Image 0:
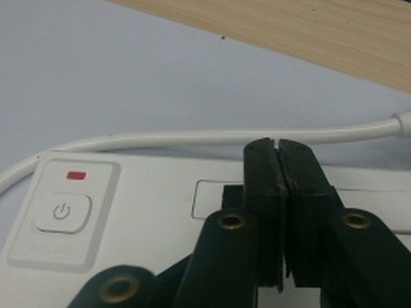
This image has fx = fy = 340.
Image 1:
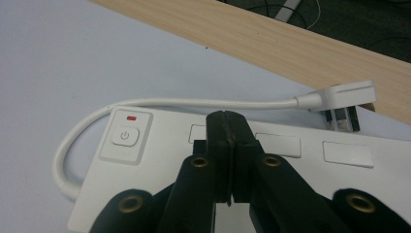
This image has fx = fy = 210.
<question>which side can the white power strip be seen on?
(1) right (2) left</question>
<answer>1</answer>
